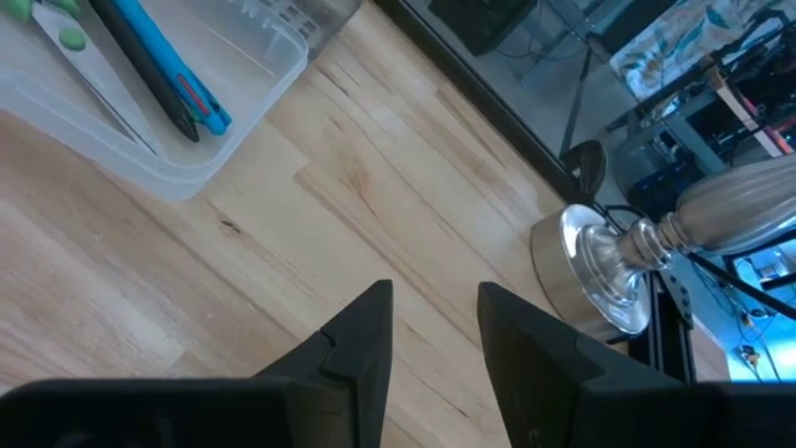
vertical gripper-frame offset to the blue pen located at [197, 97]? A rough figure will do.
=> 5cm up
Is the scissors located at [87, 64] to the gripper's left or to its right?
=> left
Fingertips: closer than 50cm to the dark pen located at [126, 30]?
=> yes
